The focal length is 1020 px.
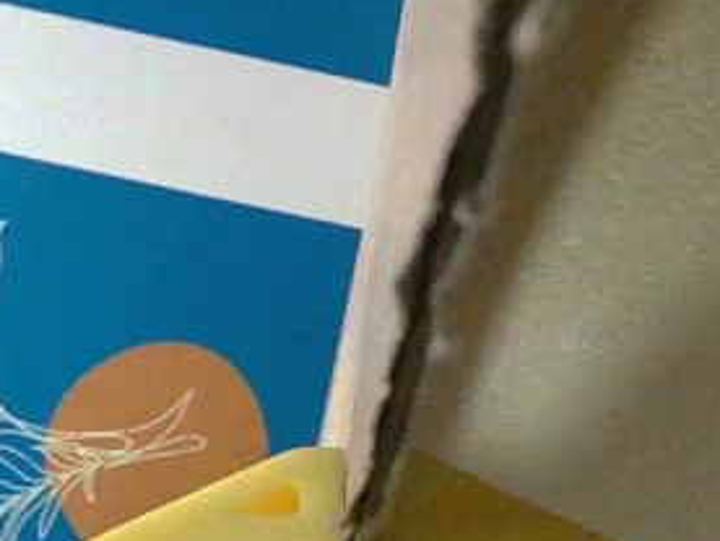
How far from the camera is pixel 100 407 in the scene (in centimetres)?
74.4

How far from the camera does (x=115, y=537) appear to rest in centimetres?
7.7

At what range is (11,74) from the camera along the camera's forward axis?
2.417ft

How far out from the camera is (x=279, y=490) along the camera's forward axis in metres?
0.085

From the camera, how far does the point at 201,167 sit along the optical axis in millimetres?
746

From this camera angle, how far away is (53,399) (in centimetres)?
74.2

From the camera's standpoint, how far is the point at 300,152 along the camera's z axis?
2.465 ft

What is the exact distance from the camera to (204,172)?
0.747 meters
